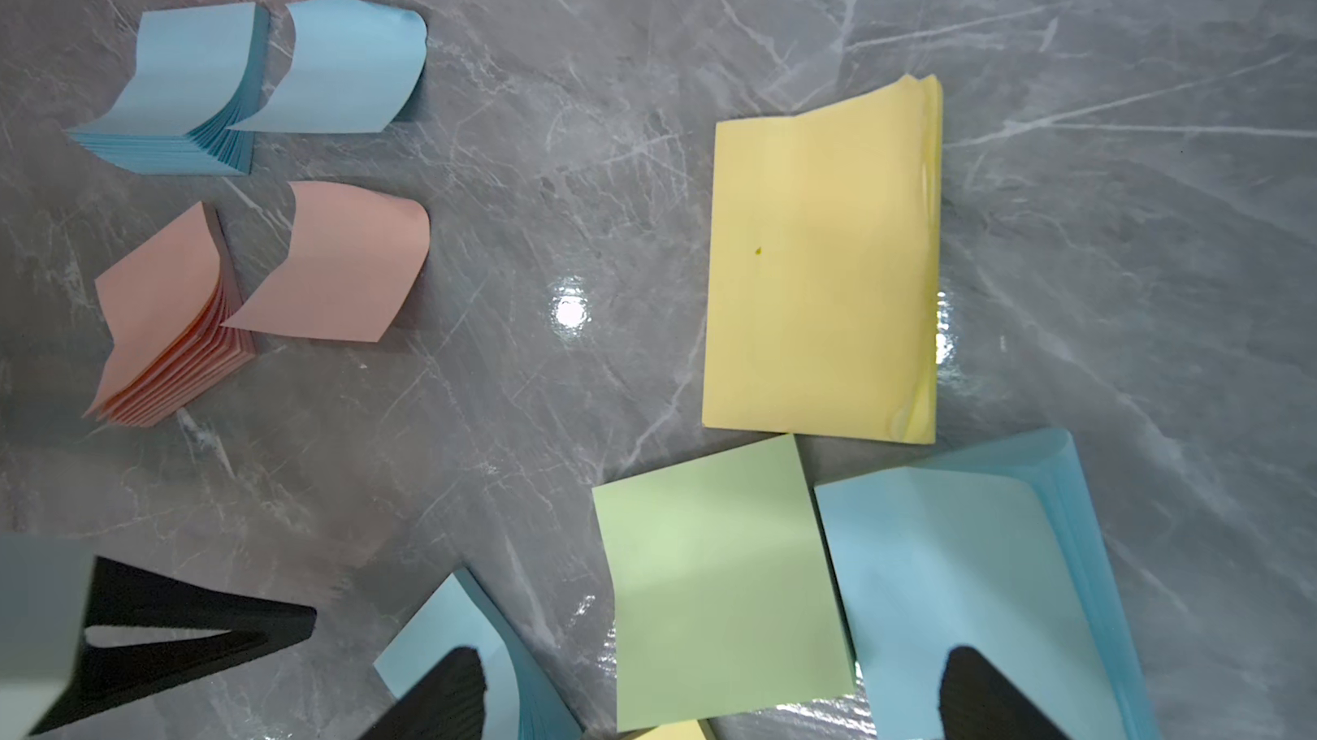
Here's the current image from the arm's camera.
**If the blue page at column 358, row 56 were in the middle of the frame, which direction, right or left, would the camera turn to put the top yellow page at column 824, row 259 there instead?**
Right.

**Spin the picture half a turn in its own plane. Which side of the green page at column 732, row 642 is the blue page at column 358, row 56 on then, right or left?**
Right.

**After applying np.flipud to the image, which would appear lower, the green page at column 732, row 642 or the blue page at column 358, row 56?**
The blue page.

